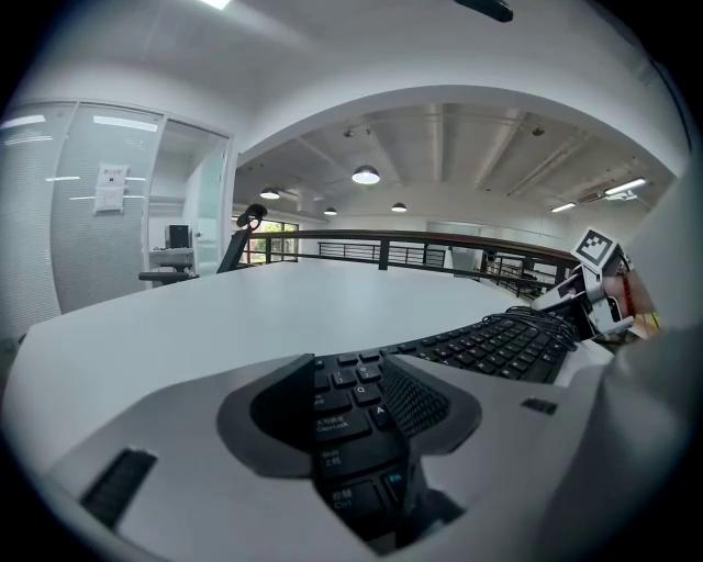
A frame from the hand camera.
Operator: Quick one: depth of the point at column 330, row 168? No need to be exact. Spell it out.
Robot: four hundred thirty-three centimetres
Operator: depth from camera for the point at column 388, row 157
No need to be exact. Spell it out.
Robot: three hundred eighty-two centimetres
Operator: What's the range from the camera to the point at column 454, row 153? No need to be exact. Spell it out.
Robot: three hundred thirty centimetres
Operator: How far does the camera sit from the point at column 307, row 199? No need to be exact. Spell it out.
Robot: four hundred eighty-two centimetres
Operator: Straight-line distance, the point at column 307, row 199 to the point at column 388, row 157? No need to be exact. Spell it out.
Robot: two hundred sixty-eight centimetres
